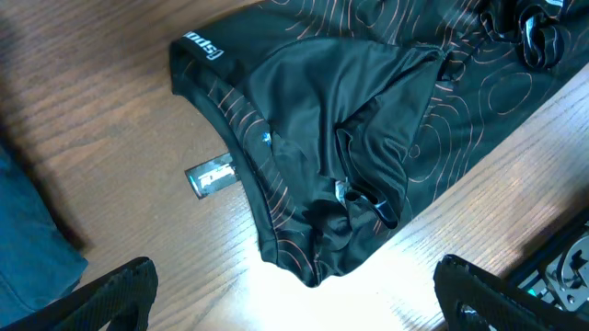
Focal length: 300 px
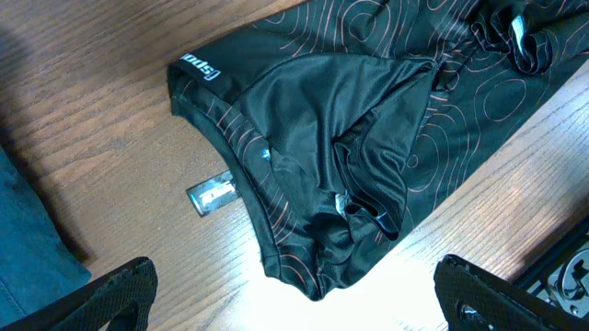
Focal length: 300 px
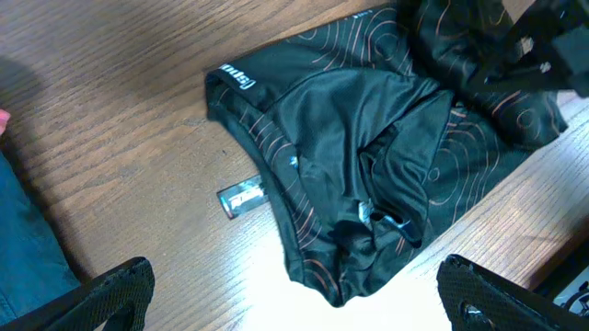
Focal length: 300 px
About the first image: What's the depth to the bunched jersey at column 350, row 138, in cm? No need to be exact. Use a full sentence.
Relative to the camera, the bunched jersey at column 350, row 138 sits at a depth of 30 centimetres.
